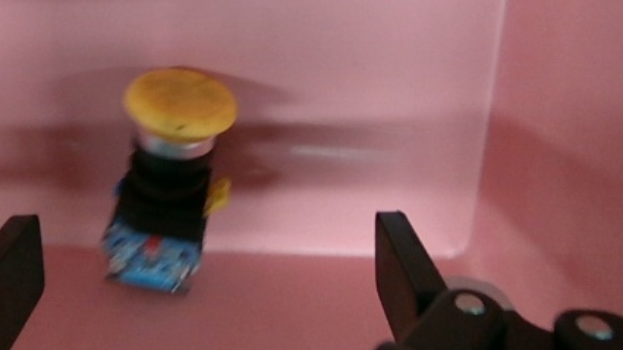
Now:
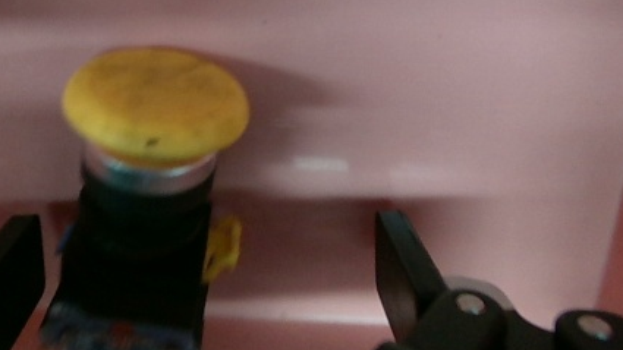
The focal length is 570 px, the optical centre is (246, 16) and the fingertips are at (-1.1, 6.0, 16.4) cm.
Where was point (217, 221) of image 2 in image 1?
[214, 180]
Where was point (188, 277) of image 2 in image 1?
[195, 211]
